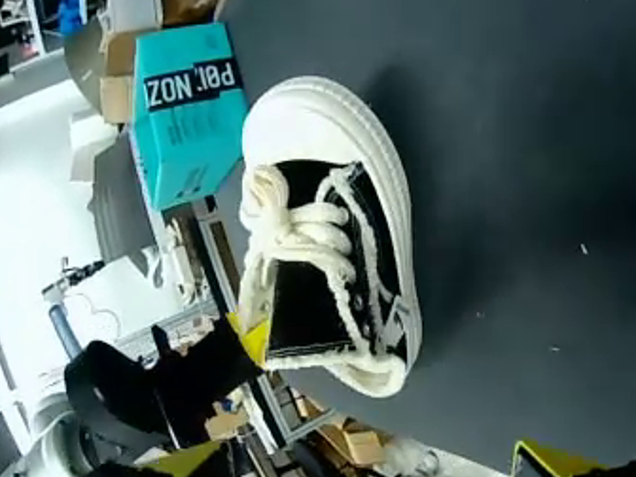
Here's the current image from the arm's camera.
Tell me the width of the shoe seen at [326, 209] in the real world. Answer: 9.9 cm.
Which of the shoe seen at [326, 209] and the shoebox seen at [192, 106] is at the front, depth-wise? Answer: The shoe.
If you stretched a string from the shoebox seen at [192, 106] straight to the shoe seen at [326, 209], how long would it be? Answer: 39.6 cm.
